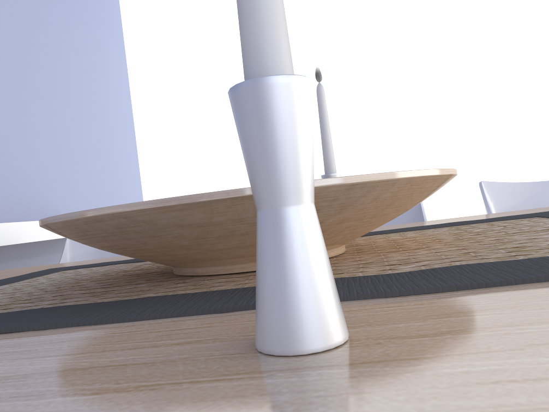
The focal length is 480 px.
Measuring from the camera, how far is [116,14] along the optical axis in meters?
3.29

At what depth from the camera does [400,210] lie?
1.64 feet

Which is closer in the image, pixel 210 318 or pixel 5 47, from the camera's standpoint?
pixel 210 318

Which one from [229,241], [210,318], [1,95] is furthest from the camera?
[1,95]

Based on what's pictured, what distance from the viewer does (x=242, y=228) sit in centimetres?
41

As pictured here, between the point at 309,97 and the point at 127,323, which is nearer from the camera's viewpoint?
the point at 309,97

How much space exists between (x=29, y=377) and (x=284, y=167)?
0.51ft

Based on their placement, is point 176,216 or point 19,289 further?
point 19,289

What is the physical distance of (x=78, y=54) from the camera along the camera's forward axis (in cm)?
272

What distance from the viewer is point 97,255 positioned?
1456 millimetres

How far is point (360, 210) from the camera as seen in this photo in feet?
1.43

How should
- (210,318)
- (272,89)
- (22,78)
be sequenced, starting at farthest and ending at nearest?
(22,78), (210,318), (272,89)

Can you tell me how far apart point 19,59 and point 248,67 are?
7.77 feet

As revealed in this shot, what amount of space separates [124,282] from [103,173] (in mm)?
2433

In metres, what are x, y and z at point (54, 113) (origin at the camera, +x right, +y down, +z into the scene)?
(-1.10, -0.46, 2.42)

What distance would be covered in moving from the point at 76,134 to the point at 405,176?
250 centimetres

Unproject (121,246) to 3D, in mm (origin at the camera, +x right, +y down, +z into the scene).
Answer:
(-148, 39, 468)

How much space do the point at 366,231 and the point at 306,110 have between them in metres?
0.32

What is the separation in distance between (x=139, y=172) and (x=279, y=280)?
3266 millimetres

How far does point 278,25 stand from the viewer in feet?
0.73

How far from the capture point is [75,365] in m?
0.24

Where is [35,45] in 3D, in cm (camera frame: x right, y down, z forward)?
(-116, -77, 233)

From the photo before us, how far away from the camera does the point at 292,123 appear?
8.5 inches
